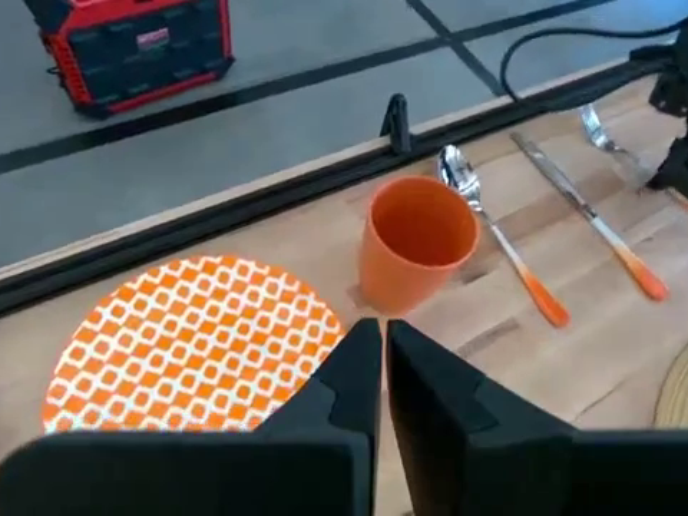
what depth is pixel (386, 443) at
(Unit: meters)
0.340 meters.
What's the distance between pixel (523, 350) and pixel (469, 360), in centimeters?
5.2 centimeters.
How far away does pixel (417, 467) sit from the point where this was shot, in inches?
3.1 inches.
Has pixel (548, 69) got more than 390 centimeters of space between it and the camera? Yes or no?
No.
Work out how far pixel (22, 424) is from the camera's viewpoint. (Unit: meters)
0.312 meters.
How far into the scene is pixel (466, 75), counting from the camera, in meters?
1.916 meters.
